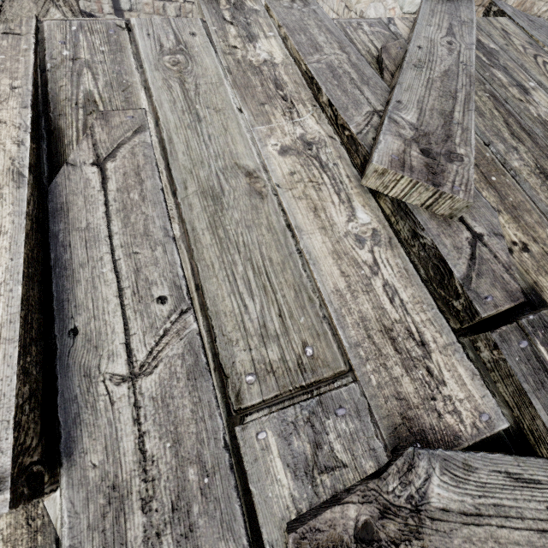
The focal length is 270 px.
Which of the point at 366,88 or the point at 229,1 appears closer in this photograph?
the point at 366,88

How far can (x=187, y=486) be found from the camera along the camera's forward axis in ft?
3.18

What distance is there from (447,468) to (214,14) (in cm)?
340

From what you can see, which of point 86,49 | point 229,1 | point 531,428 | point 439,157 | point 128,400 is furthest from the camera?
point 229,1

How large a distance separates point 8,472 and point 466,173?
7.49ft

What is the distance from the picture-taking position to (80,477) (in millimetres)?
940

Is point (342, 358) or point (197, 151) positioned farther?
point (197, 151)

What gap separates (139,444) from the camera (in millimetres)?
1001

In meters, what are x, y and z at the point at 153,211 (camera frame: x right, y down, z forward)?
(-0.63, -0.33, 1.43)

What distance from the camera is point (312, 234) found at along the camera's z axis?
4.99 ft

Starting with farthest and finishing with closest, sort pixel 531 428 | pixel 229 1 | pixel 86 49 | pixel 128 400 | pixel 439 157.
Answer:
1. pixel 229 1
2. pixel 86 49
3. pixel 439 157
4. pixel 531 428
5. pixel 128 400

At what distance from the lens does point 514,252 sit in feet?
5.62

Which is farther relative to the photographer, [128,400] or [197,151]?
[197,151]

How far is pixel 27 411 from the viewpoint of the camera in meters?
0.93

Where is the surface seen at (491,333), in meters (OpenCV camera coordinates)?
(1.01, 0.27, 1.27)

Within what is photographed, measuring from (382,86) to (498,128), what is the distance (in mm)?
1053

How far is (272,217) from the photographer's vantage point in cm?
156

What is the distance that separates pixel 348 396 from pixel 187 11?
16.9 m

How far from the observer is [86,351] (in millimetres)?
1112

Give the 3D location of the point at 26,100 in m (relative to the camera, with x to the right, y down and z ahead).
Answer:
(-1.40, -0.98, 1.55)

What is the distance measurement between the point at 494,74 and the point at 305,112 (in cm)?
215

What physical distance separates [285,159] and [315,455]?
62.3 inches

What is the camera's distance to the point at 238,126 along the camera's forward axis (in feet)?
6.00
